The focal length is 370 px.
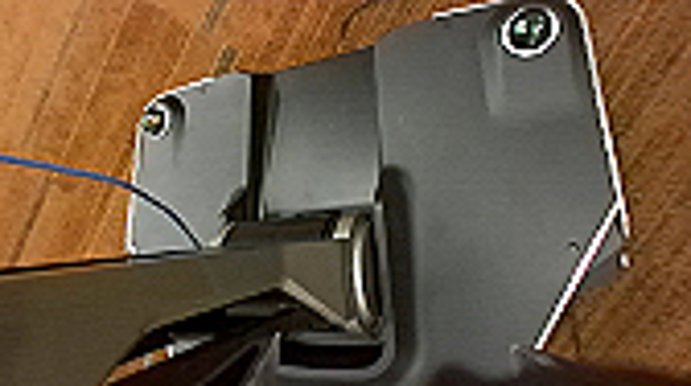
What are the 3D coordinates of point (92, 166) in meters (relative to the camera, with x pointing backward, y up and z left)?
(-1.018, 0.073, 0.690)

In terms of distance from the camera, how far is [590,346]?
1.915ft

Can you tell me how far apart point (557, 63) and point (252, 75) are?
0.383 m

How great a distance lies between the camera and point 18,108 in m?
1.136

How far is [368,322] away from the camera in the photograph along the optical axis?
369 millimetres

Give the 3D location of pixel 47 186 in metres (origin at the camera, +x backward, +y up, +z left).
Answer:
(-1.103, 0.018, 0.883)

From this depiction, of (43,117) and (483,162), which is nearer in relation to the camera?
(483,162)

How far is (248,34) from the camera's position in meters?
0.861

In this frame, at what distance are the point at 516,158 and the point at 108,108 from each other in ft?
3.430

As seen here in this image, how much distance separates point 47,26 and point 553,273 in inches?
56.94

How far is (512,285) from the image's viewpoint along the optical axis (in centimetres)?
37.8

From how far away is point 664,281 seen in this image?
554mm

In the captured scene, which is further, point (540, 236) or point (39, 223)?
point (39, 223)

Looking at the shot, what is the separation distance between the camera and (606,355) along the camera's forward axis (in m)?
0.577

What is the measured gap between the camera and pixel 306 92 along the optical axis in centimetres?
53.6

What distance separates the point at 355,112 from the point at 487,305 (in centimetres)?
28.5

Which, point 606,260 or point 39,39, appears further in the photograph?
point 39,39
